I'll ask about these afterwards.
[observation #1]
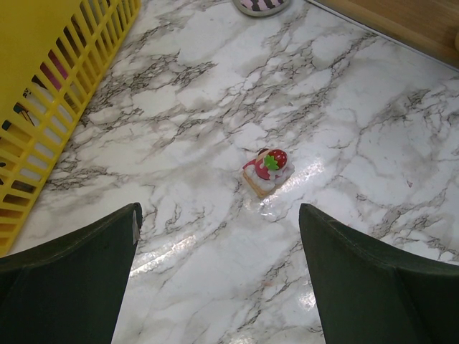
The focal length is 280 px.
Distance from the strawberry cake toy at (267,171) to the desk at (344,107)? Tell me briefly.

About 172 mm.

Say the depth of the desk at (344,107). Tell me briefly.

Depth: 384 mm.

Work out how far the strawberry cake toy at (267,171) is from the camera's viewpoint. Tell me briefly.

About 295 mm from the camera.

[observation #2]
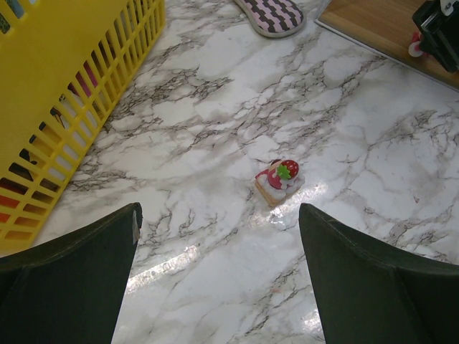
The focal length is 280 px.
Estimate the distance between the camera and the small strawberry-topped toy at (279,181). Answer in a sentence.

It's roughly 311 mm from the lens.

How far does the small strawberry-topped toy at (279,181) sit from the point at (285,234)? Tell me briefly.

Around 71 mm.

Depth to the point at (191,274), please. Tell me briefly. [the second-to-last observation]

About 308 mm.

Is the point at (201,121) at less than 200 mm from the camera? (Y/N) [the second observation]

N

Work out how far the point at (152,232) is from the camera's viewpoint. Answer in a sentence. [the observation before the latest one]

I'd say 319 mm.

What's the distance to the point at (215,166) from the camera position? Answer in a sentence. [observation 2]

It's roughly 368 mm from the lens.

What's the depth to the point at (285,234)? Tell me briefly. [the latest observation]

Looks like 340 mm.

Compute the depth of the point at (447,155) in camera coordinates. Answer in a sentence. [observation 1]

The depth is 369 mm.

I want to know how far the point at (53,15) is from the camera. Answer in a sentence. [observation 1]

The point at (53,15) sits about 247 mm away.

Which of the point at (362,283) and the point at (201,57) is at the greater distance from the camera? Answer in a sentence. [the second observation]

The point at (201,57) is the farther one.

